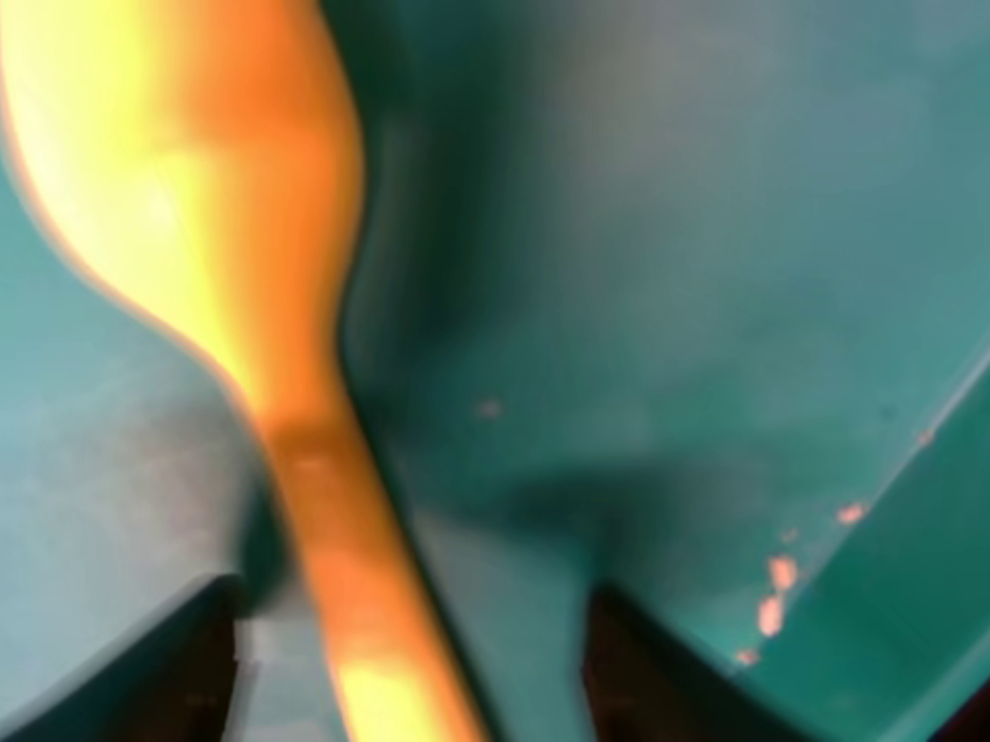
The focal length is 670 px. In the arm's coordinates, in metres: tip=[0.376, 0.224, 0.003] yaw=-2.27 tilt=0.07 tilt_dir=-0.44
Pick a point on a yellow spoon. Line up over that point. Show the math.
Yellow spoon: pixel (178, 122)
Where the gripper would land: (407, 588)
Gap right in the picture ~ -0.023 m
Gap up in the picture ~ 0.065 m
Picture right, in the arm's axes = (cos(yaw), sin(yaw)) = (cos(-2.27), sin(-2.27)) = (-0.644, -0.765)
Picture up, in the arm's axes = (-sin(yaw), cos(yaw)) = (0.765, -0.644)
Move = gap right * picture right + gap up * picture up = -0.023 * (-0.644, -0.765) + 0.065 * (0.765, -0.644) = (0.065, -0.024) m
New position = tip + move = (0.376, 0.224) + (0.065, -0.024) = (0.441, 0.200) m
Length of the move = sqrt(0.065**2 + (-0.024)**2) = 0.069 m
Lined up before the move (within 0.02 m)? 0.069 >= 0.02, so no
